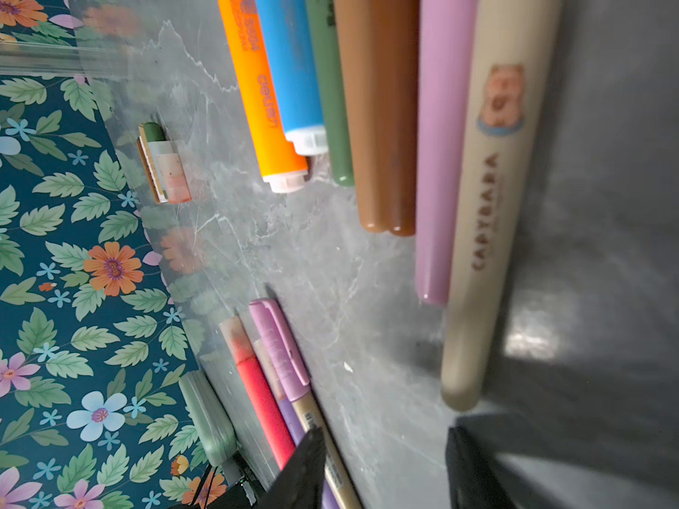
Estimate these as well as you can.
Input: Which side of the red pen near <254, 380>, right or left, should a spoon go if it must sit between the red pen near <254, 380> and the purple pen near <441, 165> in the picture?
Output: right
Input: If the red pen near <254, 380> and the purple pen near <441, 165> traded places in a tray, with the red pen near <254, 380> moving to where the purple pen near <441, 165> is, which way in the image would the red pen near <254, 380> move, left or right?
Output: right
